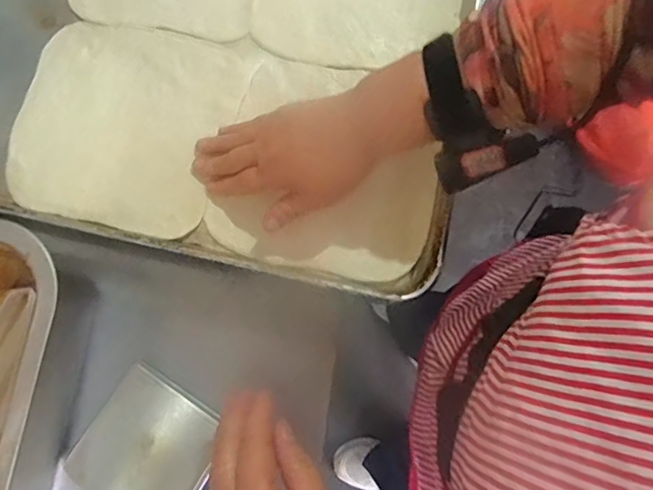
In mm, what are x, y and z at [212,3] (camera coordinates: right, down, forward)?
(-110, -232, 465)

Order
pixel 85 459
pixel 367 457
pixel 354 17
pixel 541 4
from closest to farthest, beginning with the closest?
1. pixel 541 4
2. pixel 85 459
3. pixel 354 17
4. pixel 367 457

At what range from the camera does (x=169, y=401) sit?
0.442m

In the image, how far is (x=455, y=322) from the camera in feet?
1.545

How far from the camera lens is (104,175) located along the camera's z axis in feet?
1.429

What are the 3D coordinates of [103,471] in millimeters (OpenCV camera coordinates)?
(-186, 185, 433)

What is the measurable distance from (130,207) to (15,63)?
0.186 metres

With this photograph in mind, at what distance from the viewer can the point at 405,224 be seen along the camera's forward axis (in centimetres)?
44.6

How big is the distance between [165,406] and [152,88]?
278 mm

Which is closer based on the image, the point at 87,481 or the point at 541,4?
the point at 541,4

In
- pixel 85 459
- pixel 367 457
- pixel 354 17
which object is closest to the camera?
pixel 85 459

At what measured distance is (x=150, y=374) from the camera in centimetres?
44.3

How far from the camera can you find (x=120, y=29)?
17.77 inches

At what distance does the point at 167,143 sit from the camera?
44.6 cm

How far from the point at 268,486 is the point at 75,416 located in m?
0.235

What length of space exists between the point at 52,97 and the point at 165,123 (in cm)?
11.0

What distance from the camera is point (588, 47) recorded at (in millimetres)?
306

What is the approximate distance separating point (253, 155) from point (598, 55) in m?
0.238

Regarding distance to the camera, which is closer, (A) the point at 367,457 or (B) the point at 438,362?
(B) the point at 438,362

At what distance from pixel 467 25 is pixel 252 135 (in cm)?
17.8

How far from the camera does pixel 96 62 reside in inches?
17.52

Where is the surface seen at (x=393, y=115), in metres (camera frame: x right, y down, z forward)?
(0.045, -0.091, 0.358)

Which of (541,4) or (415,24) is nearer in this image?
(541,4)
